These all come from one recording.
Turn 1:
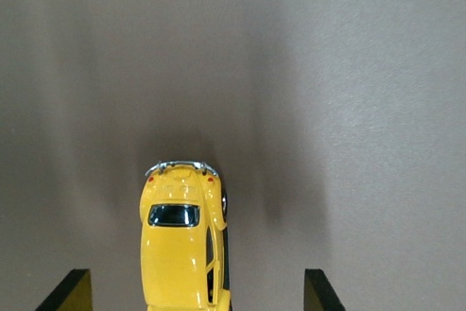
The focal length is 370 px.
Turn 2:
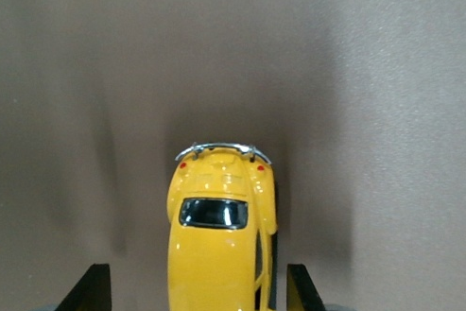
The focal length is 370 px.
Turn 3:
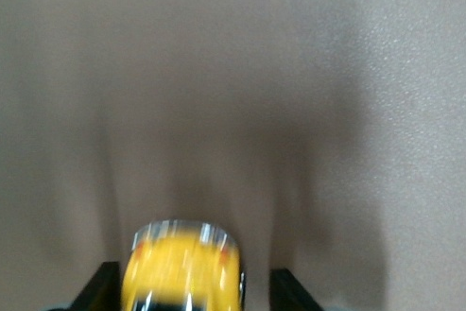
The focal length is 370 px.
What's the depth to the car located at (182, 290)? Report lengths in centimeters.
12.2
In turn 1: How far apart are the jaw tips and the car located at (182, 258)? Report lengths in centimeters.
2.0
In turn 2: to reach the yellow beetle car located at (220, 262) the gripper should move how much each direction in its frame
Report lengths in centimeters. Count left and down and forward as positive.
[-1.0, -1.9, -2.7]
